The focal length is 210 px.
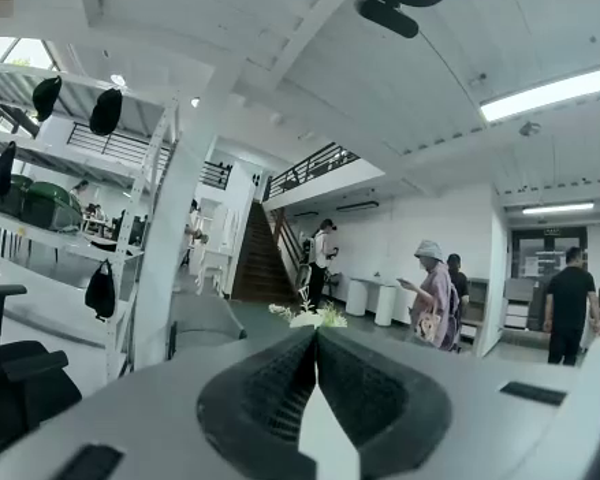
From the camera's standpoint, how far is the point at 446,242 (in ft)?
9.294

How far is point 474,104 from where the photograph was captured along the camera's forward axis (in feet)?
4.374

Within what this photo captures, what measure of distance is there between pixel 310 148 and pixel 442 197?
12.142 feet

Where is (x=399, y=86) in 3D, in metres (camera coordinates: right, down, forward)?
(0.903, -1.390, 1.463)

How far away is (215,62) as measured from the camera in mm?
1360

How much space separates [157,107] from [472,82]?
235.4 centimetres

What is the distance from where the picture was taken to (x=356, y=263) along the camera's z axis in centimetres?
422.7

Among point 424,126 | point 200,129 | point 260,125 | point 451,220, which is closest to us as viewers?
point 200,129

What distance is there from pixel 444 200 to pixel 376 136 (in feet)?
5.750

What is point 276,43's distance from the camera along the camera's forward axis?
1.287 m

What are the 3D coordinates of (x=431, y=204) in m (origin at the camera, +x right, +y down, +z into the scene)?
(2.275, -0.593, 3.147)

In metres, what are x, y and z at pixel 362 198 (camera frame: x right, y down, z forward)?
(1.335, -0.866, 4.189)

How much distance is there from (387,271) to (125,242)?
3723 mm

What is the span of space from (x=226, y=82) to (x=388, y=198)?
3.512 metres

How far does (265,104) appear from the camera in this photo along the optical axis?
1.723m

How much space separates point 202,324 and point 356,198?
12.380ft

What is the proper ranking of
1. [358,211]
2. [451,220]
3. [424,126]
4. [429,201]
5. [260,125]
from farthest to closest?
[260,125], [358,211], [429,201], [451,220], [424,126]

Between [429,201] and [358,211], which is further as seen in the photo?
[358,211]

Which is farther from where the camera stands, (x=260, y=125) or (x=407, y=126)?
(x=260, y=125)

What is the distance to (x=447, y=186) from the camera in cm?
294.1

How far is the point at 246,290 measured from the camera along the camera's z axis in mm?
3649

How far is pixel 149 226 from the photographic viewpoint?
1.289 meters

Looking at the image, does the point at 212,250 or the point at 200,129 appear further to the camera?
the point at 212,250
